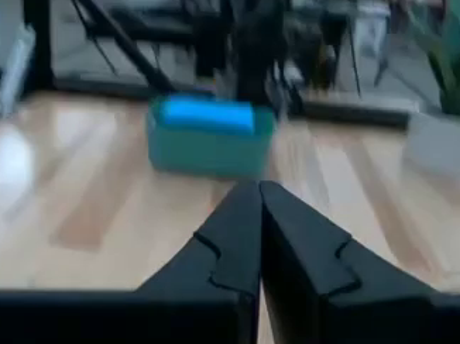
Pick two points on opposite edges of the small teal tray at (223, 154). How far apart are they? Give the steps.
Physical size ≈ 14.1 cm
Opposite edges: (147, 135), (269, 145)
Size in the image = sqrt((269 - 147)^2 + (145 - 135)^2) = 122 px
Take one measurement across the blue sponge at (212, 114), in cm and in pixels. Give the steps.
Physical size ≈ 10.8 cm
Opposite edges: (160, 109), (253, 118)
Size in the image = sqrt((253 - 160)^2 + (118 - 109)^2) = 93 px
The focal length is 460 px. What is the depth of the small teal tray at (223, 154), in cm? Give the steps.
Distance from the camera = focal length * physical size / size in the image = 460 * 14.1 / 122 = 53.2 cm
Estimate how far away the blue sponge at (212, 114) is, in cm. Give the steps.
Distance from the camera = focal length * physical size / size in the image = 460 * 10.8 / 93 = 53.4 cm
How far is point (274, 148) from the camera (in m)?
0.64
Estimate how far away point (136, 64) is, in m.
0.76
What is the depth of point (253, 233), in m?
0.08
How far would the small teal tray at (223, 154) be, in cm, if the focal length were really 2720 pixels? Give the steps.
Distance from the camera = focal length * physical size / size in the image = 2720 * 14.1 / 122 = 314.4 cm
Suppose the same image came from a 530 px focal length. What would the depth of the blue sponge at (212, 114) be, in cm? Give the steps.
Distance from the camera = focal length * physical size / size in the image = 530 * 10.8 / 93 = 61.5 cm
